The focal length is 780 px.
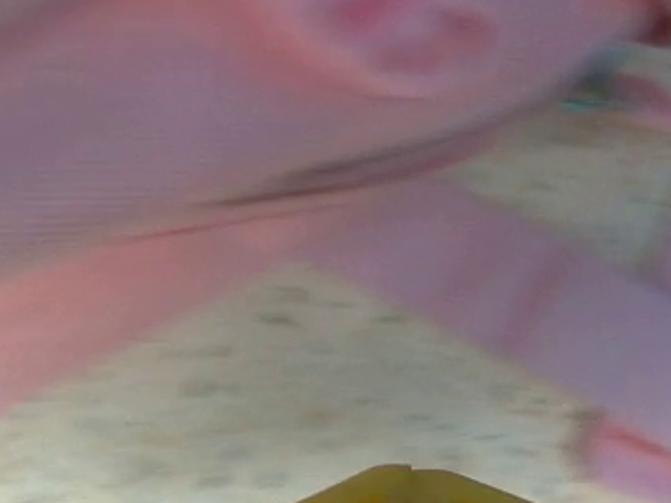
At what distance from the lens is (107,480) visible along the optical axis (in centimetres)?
14.0

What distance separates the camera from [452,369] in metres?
0.147

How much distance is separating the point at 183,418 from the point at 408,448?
0.041 meters

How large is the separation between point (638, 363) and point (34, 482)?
0.373 ft

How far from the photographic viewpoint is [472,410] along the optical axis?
147mm

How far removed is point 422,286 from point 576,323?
0.105 feet

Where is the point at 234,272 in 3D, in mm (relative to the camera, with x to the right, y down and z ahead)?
(-18, 4, 141)

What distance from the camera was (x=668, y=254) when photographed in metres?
0.151

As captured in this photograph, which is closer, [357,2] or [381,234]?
[357,2]

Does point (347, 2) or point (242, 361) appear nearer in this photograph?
point (347, 2)

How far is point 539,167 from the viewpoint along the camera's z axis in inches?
5.81

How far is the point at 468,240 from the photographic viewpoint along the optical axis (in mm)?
146

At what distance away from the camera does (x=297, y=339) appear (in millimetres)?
143

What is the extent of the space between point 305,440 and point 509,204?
0.058 m

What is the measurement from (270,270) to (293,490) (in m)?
0.040

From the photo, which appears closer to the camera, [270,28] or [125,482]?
[270,28]

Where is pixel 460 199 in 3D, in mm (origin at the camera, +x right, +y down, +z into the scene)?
(24, -10, 146)

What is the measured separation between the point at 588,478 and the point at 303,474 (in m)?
0.056

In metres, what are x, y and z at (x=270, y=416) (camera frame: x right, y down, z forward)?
(-0.011, 0.030, 0.143)

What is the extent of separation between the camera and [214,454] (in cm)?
14.2

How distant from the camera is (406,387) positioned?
0.146 meters
